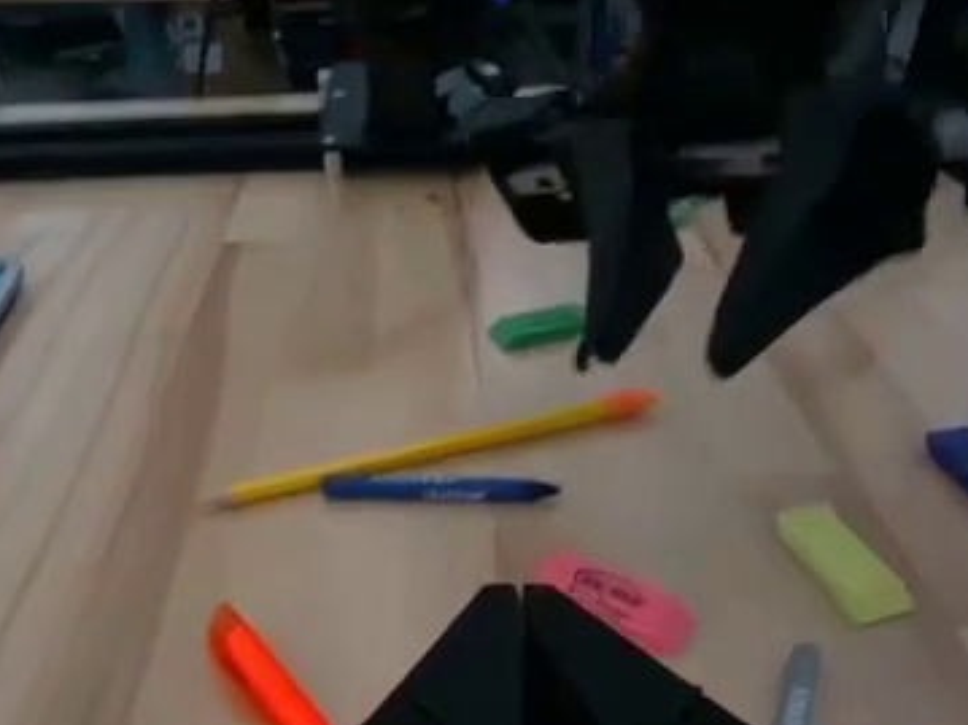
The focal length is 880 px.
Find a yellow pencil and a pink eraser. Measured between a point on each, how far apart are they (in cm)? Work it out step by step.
Yellow pencil: at (618, 405), depth ~ 36.6 cm
Pink eraser: at (613, 594), depth ~ 28.1 cm
Difference in the image plane ~ 7.0 cm
Depth difference = 36.6 - 28.1 = 8.5 cm
Straight-line distance = sqrt(difference in the image plane**2 + depth difference**2) = sqrt(7.0**2 + 8.5**2) = 11.0 cm
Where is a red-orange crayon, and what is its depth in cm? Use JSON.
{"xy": [252, 667], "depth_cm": 25.5}
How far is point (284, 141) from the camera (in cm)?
60.7
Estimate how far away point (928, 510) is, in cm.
31.9
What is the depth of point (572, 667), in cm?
8.0
